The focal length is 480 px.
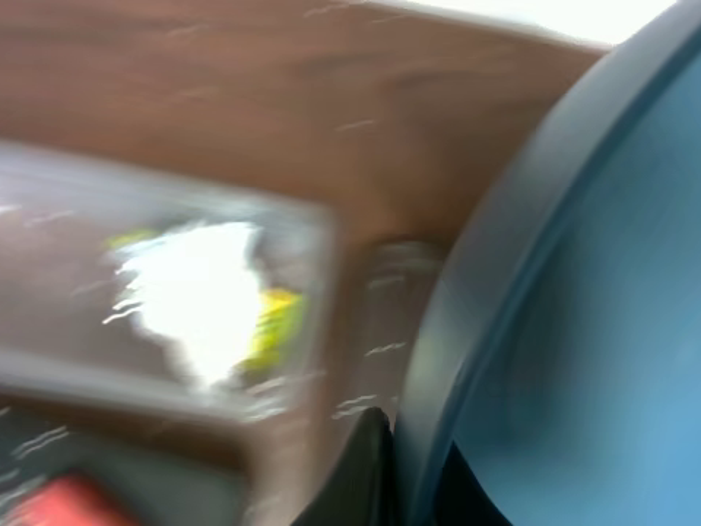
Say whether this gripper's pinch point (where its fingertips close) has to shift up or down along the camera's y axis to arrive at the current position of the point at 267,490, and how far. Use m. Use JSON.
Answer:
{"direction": "down", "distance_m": 0.131}

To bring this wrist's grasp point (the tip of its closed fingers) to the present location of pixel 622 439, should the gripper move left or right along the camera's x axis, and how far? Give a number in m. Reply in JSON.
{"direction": "right", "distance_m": 0.069}

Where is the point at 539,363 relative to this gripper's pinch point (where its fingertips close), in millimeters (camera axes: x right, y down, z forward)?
(38, -9, 19)

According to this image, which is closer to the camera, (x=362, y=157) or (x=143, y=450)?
(x=143, y=450)

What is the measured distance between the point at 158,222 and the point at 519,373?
31.0cm

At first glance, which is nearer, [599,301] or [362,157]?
[599,301]

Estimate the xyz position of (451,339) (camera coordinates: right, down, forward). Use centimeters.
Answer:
(1.6, 1.2, 7.4)

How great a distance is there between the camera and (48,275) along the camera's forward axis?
395mm

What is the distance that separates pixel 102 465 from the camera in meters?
0.354

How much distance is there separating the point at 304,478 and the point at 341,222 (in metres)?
0.205

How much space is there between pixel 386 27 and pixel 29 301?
402 mm

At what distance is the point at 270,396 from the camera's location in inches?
14.55

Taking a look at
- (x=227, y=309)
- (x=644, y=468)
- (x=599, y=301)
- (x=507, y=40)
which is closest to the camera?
(x=599, y=301)

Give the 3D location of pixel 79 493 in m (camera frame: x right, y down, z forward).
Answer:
(-0.183, 0.157, 0.340)

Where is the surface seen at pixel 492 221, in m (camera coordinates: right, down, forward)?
(0.024, -0.007, 0.078)

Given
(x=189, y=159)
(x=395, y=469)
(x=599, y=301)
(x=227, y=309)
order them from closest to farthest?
(x=395, y=469) → (x=599, y=301) → (x=227, y=309) → (x=189, y=159)

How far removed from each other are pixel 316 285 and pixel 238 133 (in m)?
0.161

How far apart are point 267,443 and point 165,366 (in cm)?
9.8

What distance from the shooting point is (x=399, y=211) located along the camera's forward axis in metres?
0.421

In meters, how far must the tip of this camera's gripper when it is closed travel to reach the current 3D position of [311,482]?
0.289

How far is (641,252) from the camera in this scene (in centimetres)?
10.9

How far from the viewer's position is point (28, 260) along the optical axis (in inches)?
15.69

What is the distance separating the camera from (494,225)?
77mm

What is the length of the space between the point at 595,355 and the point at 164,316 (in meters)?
0.291

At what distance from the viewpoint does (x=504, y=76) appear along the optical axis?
0.468 meters

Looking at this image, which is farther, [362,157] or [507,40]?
[507,40]

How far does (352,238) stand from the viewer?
0.410 metres
